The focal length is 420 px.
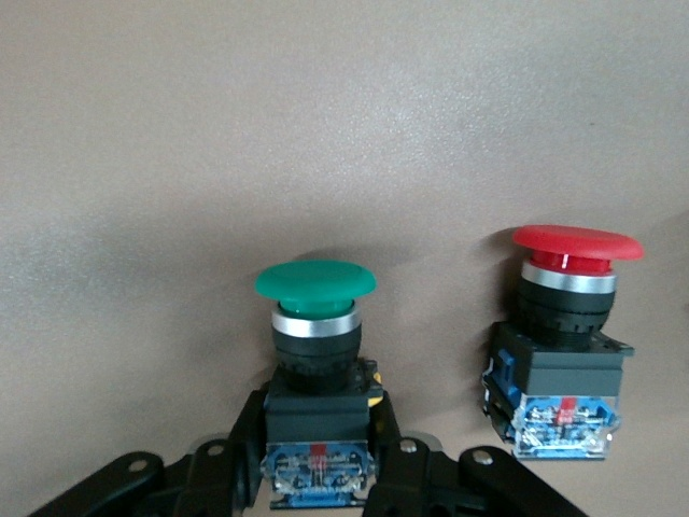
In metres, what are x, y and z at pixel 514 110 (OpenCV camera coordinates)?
(0.058, -0.052, 0.144)

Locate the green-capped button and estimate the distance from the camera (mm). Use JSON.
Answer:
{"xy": [314, 324], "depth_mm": 124}

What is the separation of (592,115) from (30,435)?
9.17 inches

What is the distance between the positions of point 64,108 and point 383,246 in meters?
0.115

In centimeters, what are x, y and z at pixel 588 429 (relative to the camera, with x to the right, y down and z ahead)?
(7.9, 5.5, 13.5)

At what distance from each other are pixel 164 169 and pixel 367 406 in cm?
10.2

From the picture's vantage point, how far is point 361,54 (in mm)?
137

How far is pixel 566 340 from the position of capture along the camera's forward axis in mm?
131

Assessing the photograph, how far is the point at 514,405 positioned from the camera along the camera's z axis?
0.448 feet

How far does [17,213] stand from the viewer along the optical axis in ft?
0.454

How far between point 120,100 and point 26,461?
0.441 ft

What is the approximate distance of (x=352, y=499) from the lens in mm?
133

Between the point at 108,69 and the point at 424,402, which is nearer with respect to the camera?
the point at 108,69

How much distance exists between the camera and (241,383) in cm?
15.4

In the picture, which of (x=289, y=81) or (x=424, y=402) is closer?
(x=289, y=81)

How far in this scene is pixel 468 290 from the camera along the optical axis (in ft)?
0.502

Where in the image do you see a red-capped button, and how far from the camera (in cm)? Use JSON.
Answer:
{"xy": [564, 333], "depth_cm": 13.1}

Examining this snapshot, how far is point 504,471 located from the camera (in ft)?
0.336
